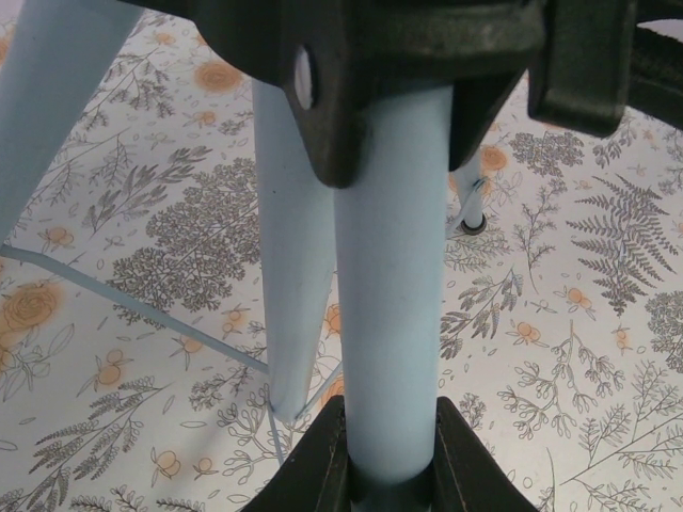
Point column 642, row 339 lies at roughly thirteen inches from the camera.
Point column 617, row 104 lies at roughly two inches from the camera.
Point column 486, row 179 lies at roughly sixteen inches from the camera.
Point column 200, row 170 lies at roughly fourteen inches from the camera.
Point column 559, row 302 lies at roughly thirteen inches from the camera.
